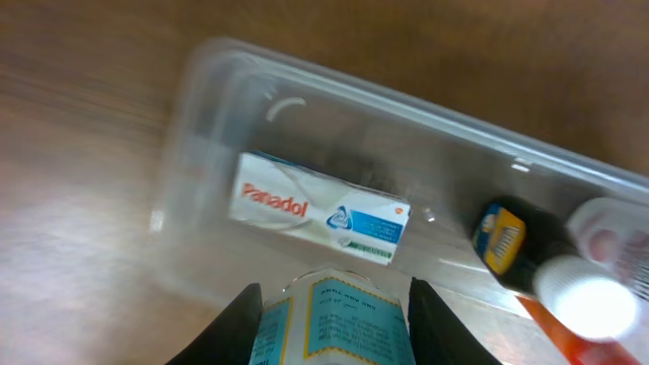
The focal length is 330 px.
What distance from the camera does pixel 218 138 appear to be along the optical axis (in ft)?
0.867

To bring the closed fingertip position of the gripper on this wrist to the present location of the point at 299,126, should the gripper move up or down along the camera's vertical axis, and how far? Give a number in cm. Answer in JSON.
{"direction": "up", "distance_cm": 7.7}

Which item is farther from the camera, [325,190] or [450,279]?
[450,279]

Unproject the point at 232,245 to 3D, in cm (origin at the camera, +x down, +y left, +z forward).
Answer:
(5.5, 7.6, 28.2)

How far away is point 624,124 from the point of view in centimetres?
23.2

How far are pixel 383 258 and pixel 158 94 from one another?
0.216 m

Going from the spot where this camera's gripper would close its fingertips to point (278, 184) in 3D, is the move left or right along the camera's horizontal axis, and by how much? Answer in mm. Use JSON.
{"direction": "left", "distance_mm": 30}

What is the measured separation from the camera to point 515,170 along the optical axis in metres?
0.245

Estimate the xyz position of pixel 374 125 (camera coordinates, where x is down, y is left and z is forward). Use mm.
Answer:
(-42, -40, 249)

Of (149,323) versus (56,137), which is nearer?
(56,137)

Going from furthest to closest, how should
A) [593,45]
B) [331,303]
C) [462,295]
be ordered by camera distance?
1. [462,295]
2. [593,45]
3. [331,303]

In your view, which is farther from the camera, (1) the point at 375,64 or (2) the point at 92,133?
(2) the point at 92,133

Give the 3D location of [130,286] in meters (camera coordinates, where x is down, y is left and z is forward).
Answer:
(0.097, 0.176, 0.301)

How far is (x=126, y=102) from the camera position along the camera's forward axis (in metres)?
0.266

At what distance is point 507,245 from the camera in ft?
0.654

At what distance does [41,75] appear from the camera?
269 mm

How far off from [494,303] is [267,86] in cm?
25.3

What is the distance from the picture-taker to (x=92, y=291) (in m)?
0.307

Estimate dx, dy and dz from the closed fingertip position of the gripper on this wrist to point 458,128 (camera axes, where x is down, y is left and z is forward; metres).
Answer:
(-0.061, -0.069, 0.069)

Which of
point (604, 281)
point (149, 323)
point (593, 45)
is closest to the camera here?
point (604, 281)

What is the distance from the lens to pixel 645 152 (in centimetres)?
23.4

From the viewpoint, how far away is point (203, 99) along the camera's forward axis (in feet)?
0.850

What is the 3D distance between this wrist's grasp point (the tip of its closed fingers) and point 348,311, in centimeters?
1.9

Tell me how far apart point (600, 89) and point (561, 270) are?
157 mm

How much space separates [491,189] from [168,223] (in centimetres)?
26.6
